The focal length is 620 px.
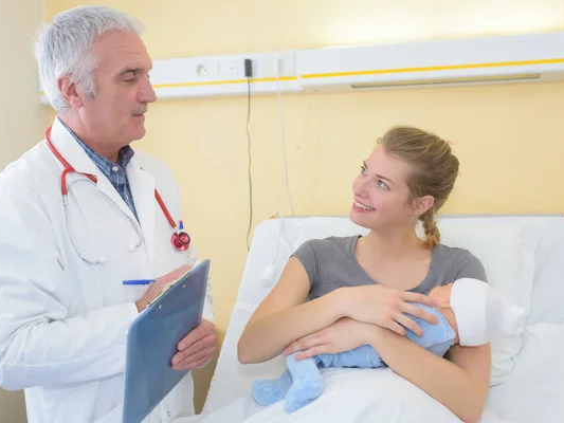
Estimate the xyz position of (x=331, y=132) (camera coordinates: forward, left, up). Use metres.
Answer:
(2.34, -0.19, 0.30)

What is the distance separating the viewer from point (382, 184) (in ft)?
5.53

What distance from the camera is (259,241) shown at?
215cm

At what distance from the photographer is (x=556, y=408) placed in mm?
1575

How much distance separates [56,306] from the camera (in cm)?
134

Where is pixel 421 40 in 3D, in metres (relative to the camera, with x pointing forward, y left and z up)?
(2.20, -0.49, 0.60)

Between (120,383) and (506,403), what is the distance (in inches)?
38.8

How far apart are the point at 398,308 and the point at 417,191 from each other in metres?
0.37

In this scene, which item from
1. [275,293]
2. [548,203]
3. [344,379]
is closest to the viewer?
[344,379]

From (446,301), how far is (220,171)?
4.08ft

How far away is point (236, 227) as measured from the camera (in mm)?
2503

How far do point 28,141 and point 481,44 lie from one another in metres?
1.80

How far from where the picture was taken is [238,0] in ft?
7.87

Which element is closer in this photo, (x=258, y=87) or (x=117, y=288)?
(x=117, y=288)

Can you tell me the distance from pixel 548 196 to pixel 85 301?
1.57 metres

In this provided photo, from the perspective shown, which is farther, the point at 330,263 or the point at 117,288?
the point at 330,263

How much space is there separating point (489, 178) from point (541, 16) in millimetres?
570

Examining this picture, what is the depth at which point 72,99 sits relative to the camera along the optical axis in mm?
1481

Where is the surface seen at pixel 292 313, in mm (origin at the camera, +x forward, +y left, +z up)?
(1570, -27, -258)

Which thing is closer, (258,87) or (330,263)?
(330,263)

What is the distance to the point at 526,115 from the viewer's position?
2145 millimetres

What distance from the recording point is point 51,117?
270 centimetres

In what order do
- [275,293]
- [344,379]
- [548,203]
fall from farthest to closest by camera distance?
[548,203] → [275,293] → [344,379]
